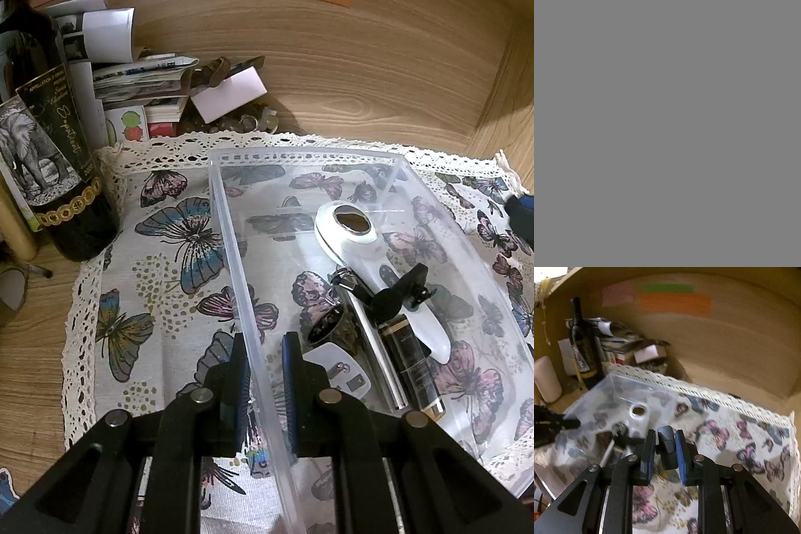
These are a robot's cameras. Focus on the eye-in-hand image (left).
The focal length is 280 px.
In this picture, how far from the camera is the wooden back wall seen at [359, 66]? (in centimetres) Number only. 29.9
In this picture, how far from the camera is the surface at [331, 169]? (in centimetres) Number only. 20.6
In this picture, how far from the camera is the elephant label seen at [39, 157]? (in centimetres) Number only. 13.1
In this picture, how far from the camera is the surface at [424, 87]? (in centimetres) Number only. 32.6
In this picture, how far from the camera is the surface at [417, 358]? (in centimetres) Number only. 16.0
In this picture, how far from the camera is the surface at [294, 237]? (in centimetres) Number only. 23.9
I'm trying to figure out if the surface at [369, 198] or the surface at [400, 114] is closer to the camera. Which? surface at [369, 198]
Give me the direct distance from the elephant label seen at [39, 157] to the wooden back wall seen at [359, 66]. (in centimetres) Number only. 38.2
